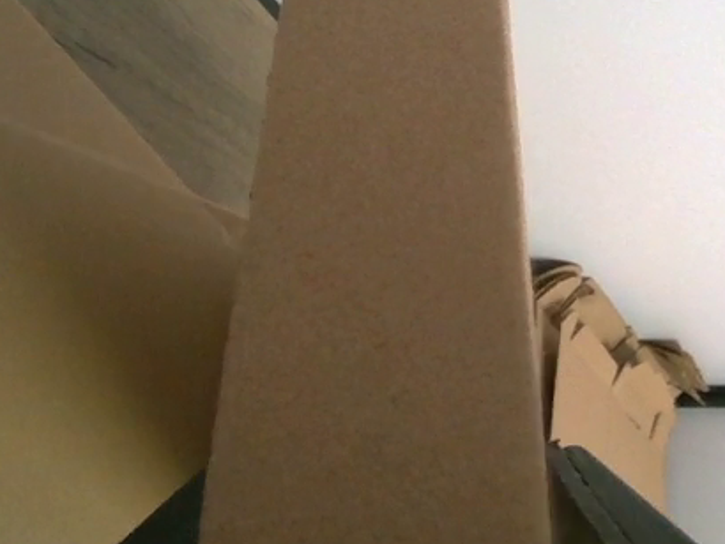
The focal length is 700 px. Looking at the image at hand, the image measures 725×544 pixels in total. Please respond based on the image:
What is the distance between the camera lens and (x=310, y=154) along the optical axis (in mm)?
84

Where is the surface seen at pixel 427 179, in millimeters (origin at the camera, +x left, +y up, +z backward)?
(-8, 11, -81)

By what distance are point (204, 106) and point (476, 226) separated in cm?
26.3

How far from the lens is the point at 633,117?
1.456 ft

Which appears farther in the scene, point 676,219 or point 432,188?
point 676,219

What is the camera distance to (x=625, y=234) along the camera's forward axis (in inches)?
23.82

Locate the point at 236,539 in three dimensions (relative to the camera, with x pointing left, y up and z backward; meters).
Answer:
(0.012, -0.025, -0.066)

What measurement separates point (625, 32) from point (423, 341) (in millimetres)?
361

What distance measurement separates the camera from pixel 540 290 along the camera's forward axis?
67.0cm

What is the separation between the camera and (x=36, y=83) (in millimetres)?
237

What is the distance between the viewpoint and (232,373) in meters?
0.073

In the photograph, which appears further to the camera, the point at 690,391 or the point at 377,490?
the point at 690,391

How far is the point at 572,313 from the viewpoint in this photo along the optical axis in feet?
2.259

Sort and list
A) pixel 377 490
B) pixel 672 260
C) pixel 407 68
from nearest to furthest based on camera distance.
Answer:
pixel 377 490 → pixel 407 68 → pixel 672 260

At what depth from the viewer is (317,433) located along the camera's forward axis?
7.0 centimetres

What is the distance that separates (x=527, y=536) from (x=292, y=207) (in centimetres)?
4.3

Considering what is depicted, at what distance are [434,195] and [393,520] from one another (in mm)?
36

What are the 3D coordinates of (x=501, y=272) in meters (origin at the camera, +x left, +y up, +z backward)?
(-0.015, 0.000, -0.075)

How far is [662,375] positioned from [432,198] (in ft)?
2.908

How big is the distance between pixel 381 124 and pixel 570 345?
24.99 inches

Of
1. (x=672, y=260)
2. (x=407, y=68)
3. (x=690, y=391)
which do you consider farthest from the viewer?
(x=690, y=391)

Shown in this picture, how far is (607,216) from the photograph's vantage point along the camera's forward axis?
577 millimetres

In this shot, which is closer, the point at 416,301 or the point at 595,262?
the point at 416,301
